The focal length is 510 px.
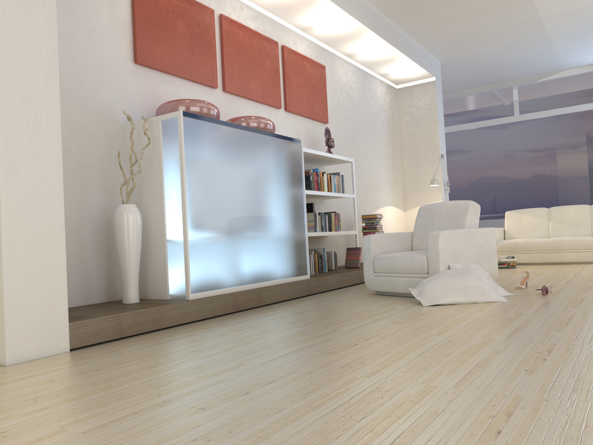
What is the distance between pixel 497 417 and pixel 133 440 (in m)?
1.09

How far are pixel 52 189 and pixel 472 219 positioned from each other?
355cm

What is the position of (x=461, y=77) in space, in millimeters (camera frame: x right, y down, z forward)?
(3269, -2868, 10155)

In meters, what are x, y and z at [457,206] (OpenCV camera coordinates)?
(1.53, -0.15, 4.86)

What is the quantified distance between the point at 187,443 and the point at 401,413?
0.66 m

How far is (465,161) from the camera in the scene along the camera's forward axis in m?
15.6

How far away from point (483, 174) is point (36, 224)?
581 inches

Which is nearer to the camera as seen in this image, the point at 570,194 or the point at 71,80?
the point at 71,80

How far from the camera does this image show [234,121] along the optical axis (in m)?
4.75

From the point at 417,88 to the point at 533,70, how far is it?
267 centimetres

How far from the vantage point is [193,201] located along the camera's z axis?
12.6 feet

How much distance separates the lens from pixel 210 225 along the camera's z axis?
156 inches

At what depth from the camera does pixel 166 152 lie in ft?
12.7

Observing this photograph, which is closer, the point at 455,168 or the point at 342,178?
the point at 342,178

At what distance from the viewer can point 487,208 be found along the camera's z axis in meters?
15.6

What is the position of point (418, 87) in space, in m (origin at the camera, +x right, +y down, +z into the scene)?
(2.16, -2.37, 9.05)

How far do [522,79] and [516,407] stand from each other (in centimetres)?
1032

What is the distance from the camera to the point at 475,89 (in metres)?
11.0

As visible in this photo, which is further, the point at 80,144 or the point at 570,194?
the point at 570,194

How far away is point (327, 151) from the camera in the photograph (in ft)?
21.3

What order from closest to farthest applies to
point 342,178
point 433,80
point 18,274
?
1. point 18,274
2. point 342,178
3. point 433,80

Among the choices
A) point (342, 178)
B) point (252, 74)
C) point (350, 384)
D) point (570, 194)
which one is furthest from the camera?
point (570, 194)

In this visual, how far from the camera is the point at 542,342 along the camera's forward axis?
2.50 metres
